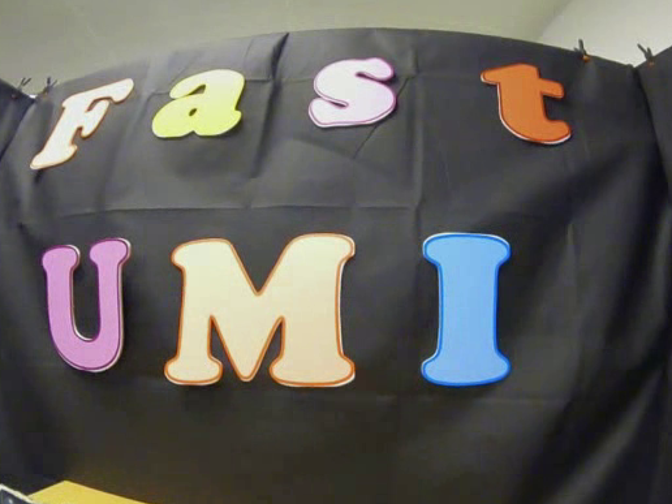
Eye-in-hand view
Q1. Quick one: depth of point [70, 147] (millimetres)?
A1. 939 mm

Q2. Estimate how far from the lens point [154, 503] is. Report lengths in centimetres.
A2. 69 cm

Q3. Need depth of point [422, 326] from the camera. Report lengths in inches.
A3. 28 in

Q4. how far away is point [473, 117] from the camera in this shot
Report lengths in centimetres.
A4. 84 cm

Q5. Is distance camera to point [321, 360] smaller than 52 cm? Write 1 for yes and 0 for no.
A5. 0

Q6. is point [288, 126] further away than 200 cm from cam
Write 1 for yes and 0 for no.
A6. 0

